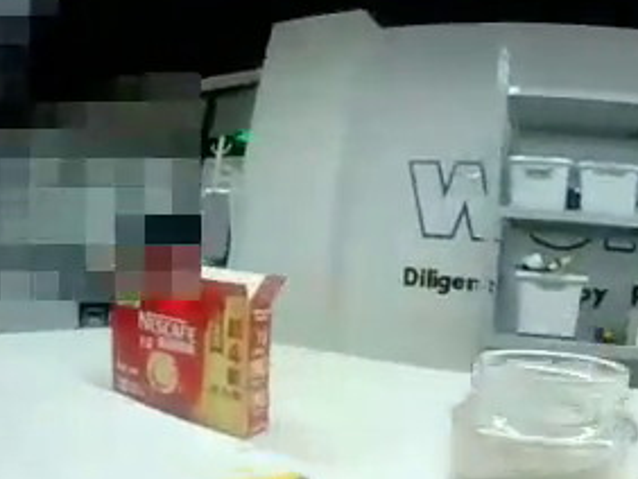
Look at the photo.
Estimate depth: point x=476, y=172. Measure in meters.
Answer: 2.578 meters.
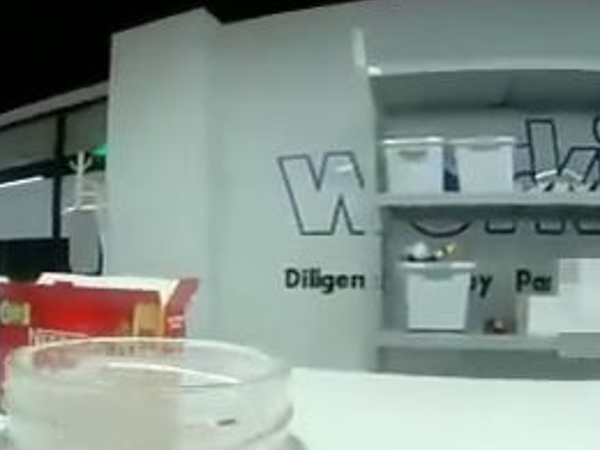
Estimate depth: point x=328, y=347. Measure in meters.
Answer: 2.631 meters.
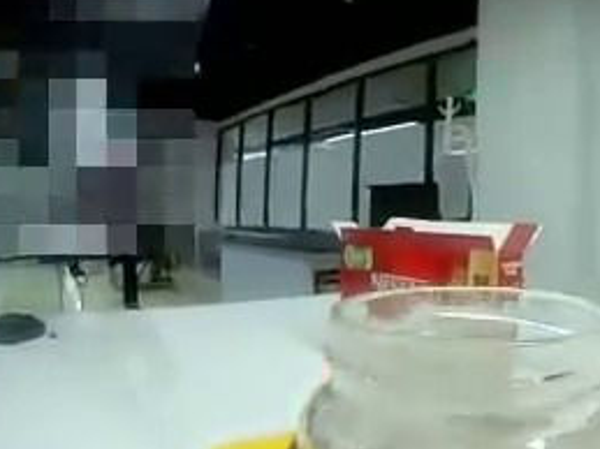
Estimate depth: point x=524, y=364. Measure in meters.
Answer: 0.072 meters.
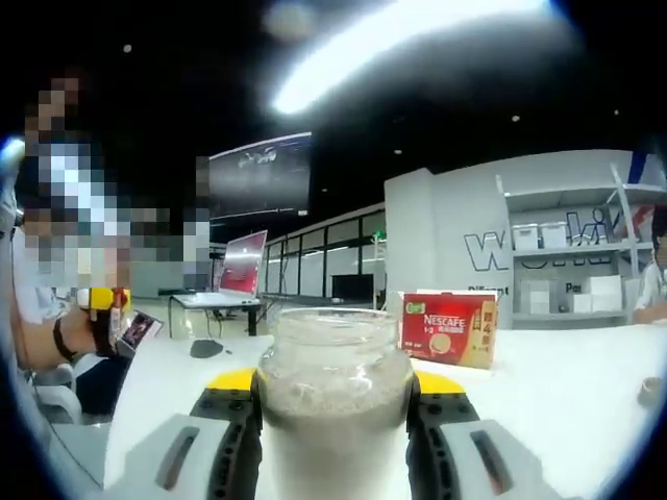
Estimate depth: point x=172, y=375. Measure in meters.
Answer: 0.294 meters.
